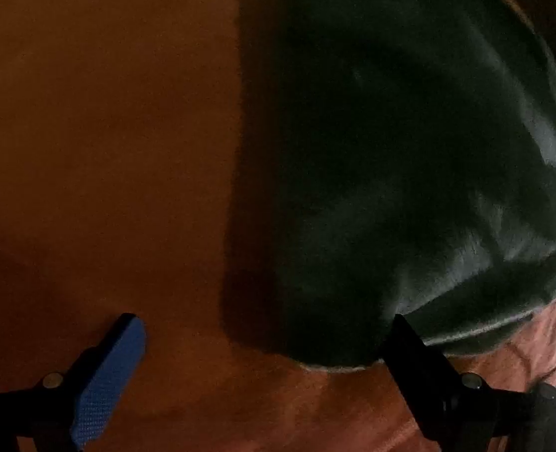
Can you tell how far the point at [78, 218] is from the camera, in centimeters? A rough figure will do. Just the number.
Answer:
12
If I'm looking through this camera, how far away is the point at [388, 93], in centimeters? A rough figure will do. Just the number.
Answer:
14
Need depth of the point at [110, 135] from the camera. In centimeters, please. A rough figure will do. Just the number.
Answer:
13
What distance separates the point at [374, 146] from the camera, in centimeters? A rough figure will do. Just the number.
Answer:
14
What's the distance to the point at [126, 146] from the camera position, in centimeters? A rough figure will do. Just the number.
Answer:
13
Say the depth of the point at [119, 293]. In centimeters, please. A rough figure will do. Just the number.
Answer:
12
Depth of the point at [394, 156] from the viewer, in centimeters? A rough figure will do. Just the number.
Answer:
14
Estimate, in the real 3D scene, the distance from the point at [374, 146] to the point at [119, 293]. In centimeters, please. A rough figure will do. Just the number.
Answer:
14
